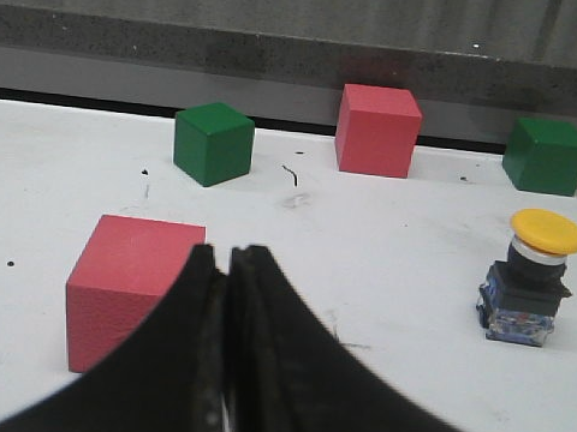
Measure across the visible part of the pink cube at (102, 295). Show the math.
True size ≈ 7.9 cm
Endpoints: (66, 346), (158, 220)
Size in the image = sqrt((158 - 66)^2 + (346 - 220)^2) = 156 px
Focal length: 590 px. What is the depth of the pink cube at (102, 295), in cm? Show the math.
Distance = focal length * true size / size in the image = 590 * 7.9 / 156 = 29.9 cm
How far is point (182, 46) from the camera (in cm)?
56.0
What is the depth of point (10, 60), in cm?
58.5
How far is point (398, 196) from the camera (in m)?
0.492
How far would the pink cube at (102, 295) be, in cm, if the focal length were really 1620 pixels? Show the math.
Distance = focal length * true size / size in the image = 1620 * 7.9 / 156 = 82.0 cm
